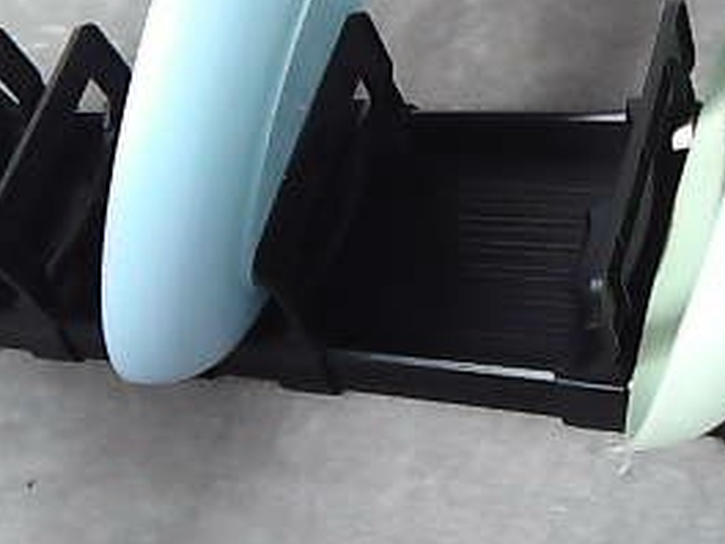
[INFO] the blue plate at [232, 127] ↔ the surface at [122, 465] distance: 190 mm.
[INFO] the blue plate at [232, 127] distance from viewpoint: 318 mm.
[INFO] the surface at [265, 199] depth from viewpoint: 376 mm.
[INFO] camera proximity the surface at [487, 50] vs the surface at [438, 355]: The surface at [438, 355].
[INFO] the surface at [350, 251] camera distance: 445 mm.
[INFO] the surface at [608, 157] distance to camera: 440 mm.
[INFO] depth to the surface at [122, 465]: 462 mm.
